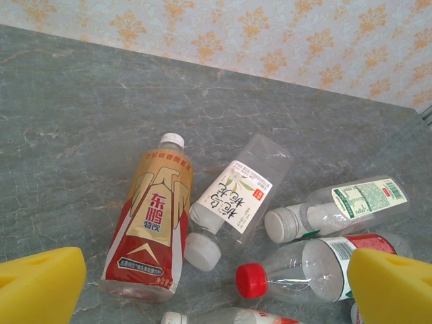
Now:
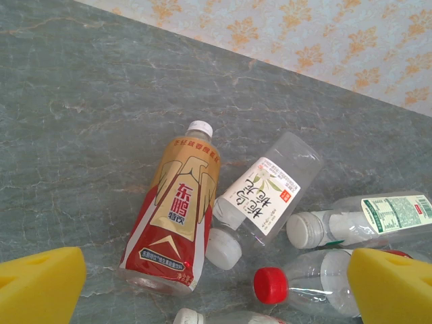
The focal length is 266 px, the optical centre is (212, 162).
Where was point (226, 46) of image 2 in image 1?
[194, 60]
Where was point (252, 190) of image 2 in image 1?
[226, 192]
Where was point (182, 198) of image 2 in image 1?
[156, 207]
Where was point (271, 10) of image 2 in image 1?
[231, 22]
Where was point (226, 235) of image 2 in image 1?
[204, 237]
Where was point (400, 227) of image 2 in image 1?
[370, 210]
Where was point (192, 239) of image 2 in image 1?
[168, 244]
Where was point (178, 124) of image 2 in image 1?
[152, 139]
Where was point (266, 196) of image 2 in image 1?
[239, 196]
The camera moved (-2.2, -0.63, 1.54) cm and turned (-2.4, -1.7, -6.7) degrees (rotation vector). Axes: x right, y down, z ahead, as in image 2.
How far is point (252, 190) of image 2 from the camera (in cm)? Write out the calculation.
In image 1: (226, 192)
Lens distortion: small
Corrected for the turn = (226, 192) rotated by (2.4, 1.7, 6.7) degrees = (231, 183)
Disparity in x = 231 - 252 = -21 px
Pixels from centre = 231 - 212 = 19 px
Depth = (focal length × move right - pixels from centre × move ahead) / disparity = (266 × (-2.2) - 19 × 1.54) / (-21) = (-585.2 - 29.26) / (-21) = -614.46 / (-21) = 29.3 cm
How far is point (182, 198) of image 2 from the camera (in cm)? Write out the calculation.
In image 1: (156, 207)
Lens distortion: small
Corrected for the turn = (156, 207) rotated by (2.4, 1.7, 6.7) degrees = (160, 189)
Disparity in x = 160 - 182 = -22 px
Pixels from centre = 160 - 212 = -52 px
Depth = (focal length × move right - pixels from centre × move ahead) / disparity = (266 × (-2.2) - (-52) × 1.54) / (-22) = (-585.2 - (-80.08)) / (-22) = -505.12 / (-22) = 23.0 cm
